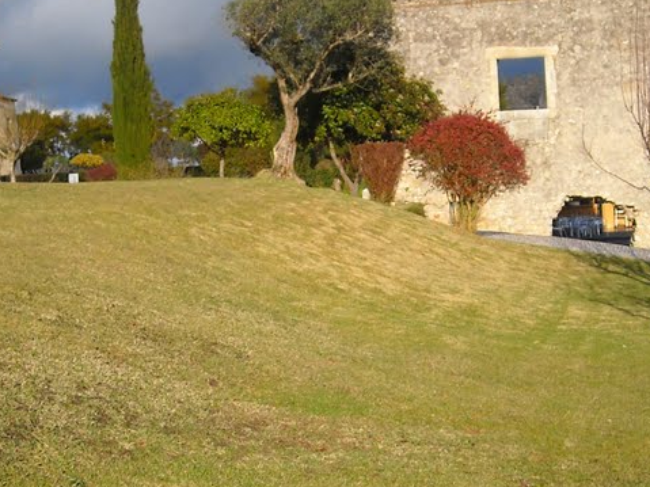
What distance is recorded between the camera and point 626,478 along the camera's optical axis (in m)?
7.86

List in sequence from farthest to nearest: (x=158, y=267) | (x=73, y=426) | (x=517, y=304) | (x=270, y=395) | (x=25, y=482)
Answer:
1. (x=517, y=304)
2. (x=158, y=267)
3. (x=270, y=395)
4. (x=73, y=426)
5. (x=25, y=482)

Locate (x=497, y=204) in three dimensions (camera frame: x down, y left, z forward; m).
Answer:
(-1.46, -6.33, 36.31)

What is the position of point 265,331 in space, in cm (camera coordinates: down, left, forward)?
(113, 77, 1204)

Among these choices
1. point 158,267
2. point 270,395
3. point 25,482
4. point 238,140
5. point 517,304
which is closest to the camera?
point 25,482

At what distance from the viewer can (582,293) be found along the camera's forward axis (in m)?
21.1

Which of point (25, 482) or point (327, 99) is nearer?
point (25, 482)

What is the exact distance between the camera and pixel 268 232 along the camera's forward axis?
19.3 meters

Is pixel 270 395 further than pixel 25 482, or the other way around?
pixel 270 395

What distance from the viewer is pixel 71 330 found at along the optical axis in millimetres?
9727

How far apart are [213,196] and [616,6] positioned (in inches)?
794

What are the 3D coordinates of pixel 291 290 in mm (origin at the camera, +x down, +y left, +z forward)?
(773, 567, 15404)

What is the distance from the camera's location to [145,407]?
803 cm

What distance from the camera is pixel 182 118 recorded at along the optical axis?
35114 mm

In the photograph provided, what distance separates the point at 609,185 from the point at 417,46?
867 centimetres

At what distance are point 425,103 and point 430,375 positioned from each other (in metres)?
25.4

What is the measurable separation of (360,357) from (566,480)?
4.45 meters

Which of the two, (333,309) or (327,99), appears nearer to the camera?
(333,309)

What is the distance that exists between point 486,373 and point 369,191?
23230mm

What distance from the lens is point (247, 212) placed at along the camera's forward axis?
2063 cm

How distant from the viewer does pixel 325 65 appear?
114 feet

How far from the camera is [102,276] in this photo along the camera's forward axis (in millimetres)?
12595

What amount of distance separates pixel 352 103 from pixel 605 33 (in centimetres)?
927
